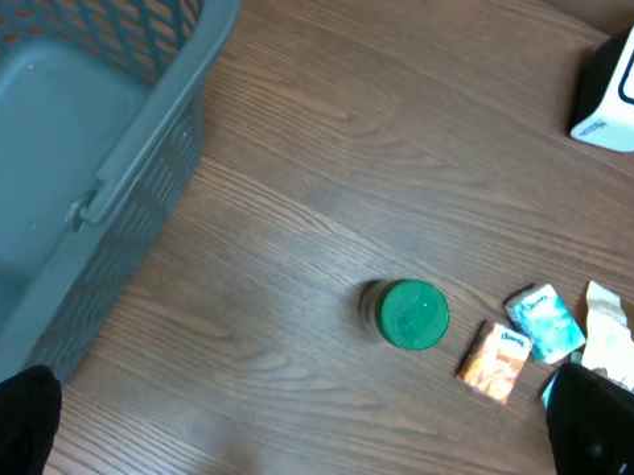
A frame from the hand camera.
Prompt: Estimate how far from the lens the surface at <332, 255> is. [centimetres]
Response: Approximately 48.3 cm.

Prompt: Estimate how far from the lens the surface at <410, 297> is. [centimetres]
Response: Approximately 40.2 cm.

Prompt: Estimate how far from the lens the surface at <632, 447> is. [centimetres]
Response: Approximately 7.5 cm.

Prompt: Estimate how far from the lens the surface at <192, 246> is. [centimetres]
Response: Approximately 46.3 cm.

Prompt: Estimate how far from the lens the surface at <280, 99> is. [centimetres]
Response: Approximately 49.5 cm.

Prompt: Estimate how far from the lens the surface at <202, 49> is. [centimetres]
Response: Approximately 23.7 cm.

